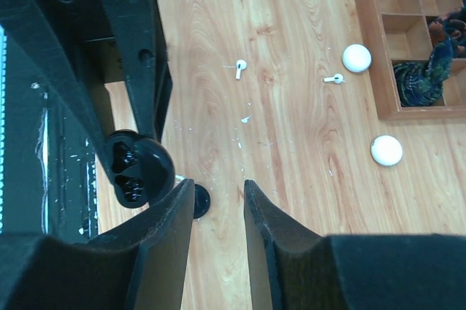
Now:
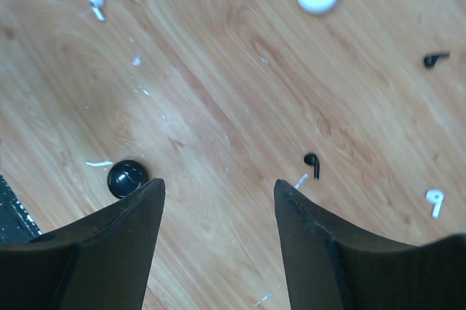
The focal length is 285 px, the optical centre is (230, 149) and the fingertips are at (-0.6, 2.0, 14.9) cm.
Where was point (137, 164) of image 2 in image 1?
[207, 193]
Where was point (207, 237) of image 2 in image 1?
[224, 279]
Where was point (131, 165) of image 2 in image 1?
[201, 191]
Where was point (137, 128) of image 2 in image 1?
[219, 166]
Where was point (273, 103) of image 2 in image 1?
[322, 206]
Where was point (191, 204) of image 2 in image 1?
[226, 246]
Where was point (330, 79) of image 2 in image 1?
[367, 212]
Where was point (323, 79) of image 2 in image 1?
[362, 209]
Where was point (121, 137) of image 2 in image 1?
[203, 165]
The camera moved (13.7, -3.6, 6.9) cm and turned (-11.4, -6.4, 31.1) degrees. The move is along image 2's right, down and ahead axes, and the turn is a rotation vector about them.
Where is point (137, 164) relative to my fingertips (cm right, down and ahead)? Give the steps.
Same point in image 1: (207, 193)
Lens distortion: small
With the camera's turn undone = (207, 193) rotated by (11.4, 6.4, -31.1) degrees = (248, 136)
Disparity in x = 248 - 137 = 111 px
Pixels from centre = 248 - 230 = 18 px
Depth = (focal length · move right - pixels from centre · move ahead) / disparity = (285 · 13.7 - 18 · 6.9) / 111 = (3904.5 - 124.2) / 111 = 3780.3 / 111 = 34.1 cm
Right of the camera = (x - centre x) · depth / focal length = (137 - 230) · 34.1 / 285 = -11.1 cm
Down from the camera = (y - centre y) · depth / focal length = (164 - 149) · 34.1 / 285 = 1.8 cm
Offset = (right, down, depth) - fingertips = (-11.1, 1.8, 34.1) - (-0.6, 2.0, 14.9) = (-10.5, -0.2, 19.2) cm
If I closed now, would that point be between the fingertips? no
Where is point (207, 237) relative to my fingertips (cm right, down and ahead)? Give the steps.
Same point in image 1: (224, 279)
Lens distortion: small
With the camera's turn undone = (224, 279) rotated by (11.4, 6.4, -31.1) degrees = (304, 197)
Disparity in x = 304 - 207 = 97 px
Pixels from centre = 304 - 230 = 74 px
Depth = (focal length · move right - pixels from centre · move ahead) / disparity = (285 · 13.7 - 74 · 6.9) / 97 = (3904.5 - 510.6) / 97 = 3393.9 / 97 = 35.0 cm
Right of the camera = (x - centre x) · depth / focal length = (207 - 230) · 35.0 / 285 = -2.8 cm
Down from the camera = (y - centre y) · depth / focal length = (237 - 149) · 35.0 / 285 = 10.8 cm
Offset = (right, down, depth) - fingertips = (-2.8, 10.8, 35.0) - (-0.6, 2.0, 14.9) = (-2.2, 8.8, 20.1) cm
If I closed now, would that point be between the fingertips? no
